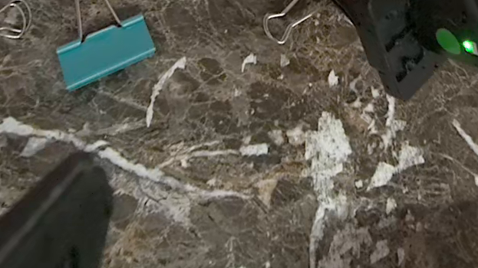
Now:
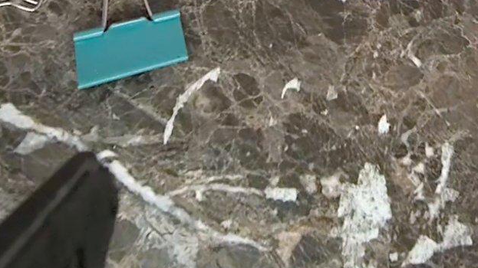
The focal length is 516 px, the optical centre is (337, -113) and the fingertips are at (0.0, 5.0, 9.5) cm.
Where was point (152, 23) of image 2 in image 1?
[121, 28]
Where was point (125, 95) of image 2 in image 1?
[107, 93]
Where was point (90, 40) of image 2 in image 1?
[70, 51]
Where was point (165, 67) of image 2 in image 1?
[137, 63]
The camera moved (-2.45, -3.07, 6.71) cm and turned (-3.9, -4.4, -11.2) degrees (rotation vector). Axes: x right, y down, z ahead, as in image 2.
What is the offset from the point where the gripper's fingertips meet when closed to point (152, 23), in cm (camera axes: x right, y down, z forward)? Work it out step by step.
Match in image 1: (121, 28)
Lens distortion: small
With the camera's turn undone = (121, 28) rotated by (3.9, 4.4, 11.2) degrees = (150, -51)
Disparity in y = -51 − 23 = -74 px
Pixels from centre = -51 − (-113) = 62 px
Depth = (focal length × move down − pixels from centre × move ahead) ÷ disparity = (516 × (-3.07) − 62 × 6.71) ÷ (-74) = (-1584.12 − 416.02) ÷ (-74) = -2000.14 ÷ (-74) = 27.0 cm
Right of the camera ≈ -9.7 cm
Down from the camera ≈ 6.7 cm
From the fingertips = (right, down, depth) − fingertips = (-9.7, 6.7, 27.0) − (0.0, 5.0, 9.5) = (-9.7, 1.7, 17.5) cm
Between the fingers? no
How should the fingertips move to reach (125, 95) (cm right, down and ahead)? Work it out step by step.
Match in image 1: (107, 93)
Lens distortion: small
With the camera's turn undone = (107, 93) rotated by (3.9, 4.4, 11.2) degrees = (127, 6)
Disparity in y = 6 − 95 = -89 px
Pixels from centre = 6 − (-113) = 119 px
Depth = (focal length × move down − pixels from centre × move ahead) ÷ disparity = (516 × (-3.07) − 119 × 6.71) ÷ (-89) = (-1584.12 − 798.49) ÷ (-89) = -2382.61 ÷ (-89) = 26.8 cm
Right of the camera ≈ -11.0 cm
Down from the camera ≈ 10.1 cm
From the fingertips = (right, down, depth) − fingertips = (-11.0, 10.1, 26.8) − (0.0, 5.0, 9.5) = (-11.0, 5.1, 17.3) cm
Between the fingers? no
